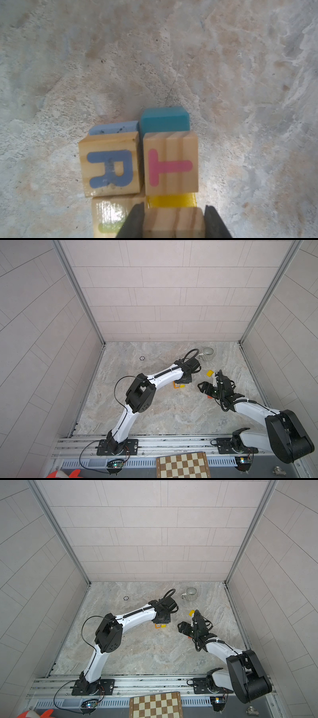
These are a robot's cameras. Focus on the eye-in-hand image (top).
how far do my fingers have to go to hit the tower located at (112, 171), each way
Answer in a sentence.
Answer:
Your fingertips get to the tower located at (112, 171) if you move the hand 3.1 cm left, 1.3 cm up and 1.5 cm forward.
Is the gap between the fingertips and the plain wooden cube located at (173, 236) smaller than 3 cm? (Y/N)
Answer:
Y
